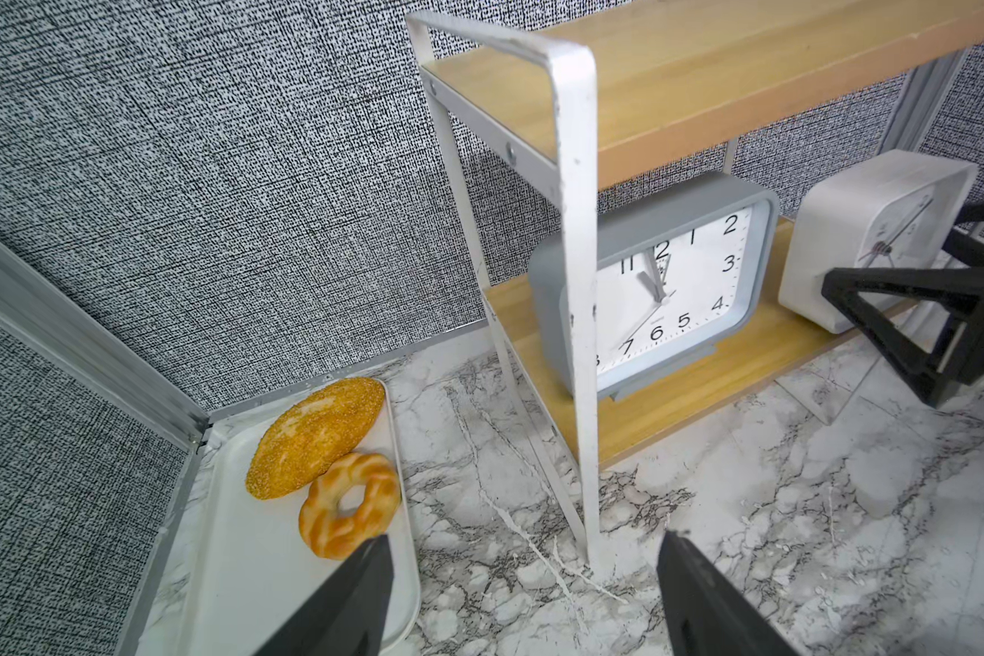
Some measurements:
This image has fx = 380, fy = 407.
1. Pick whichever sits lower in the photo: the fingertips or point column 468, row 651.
point column 468, row 651
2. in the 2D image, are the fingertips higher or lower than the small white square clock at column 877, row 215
lower
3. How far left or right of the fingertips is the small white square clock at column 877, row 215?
0.188 m right
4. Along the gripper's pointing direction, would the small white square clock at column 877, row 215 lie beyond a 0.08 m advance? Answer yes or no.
yes
